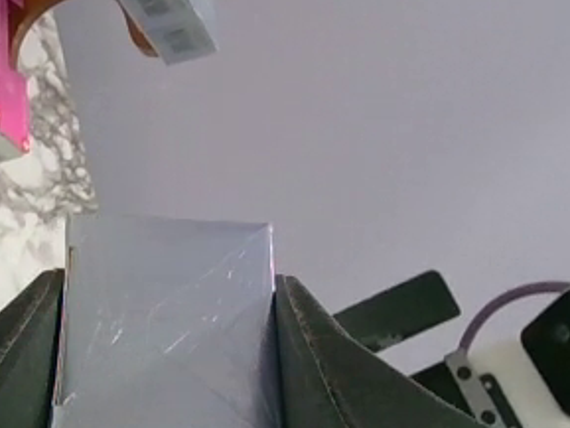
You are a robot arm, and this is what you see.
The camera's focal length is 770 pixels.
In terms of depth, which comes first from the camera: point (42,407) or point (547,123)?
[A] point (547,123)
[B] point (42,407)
B
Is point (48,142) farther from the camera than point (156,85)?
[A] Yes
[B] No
B
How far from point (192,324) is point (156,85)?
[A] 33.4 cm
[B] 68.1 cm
B
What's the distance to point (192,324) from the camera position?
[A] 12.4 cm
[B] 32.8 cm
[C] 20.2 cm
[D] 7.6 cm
A
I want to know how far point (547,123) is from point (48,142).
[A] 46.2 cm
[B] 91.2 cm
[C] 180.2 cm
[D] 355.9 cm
A
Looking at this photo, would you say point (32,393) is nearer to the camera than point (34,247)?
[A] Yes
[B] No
A
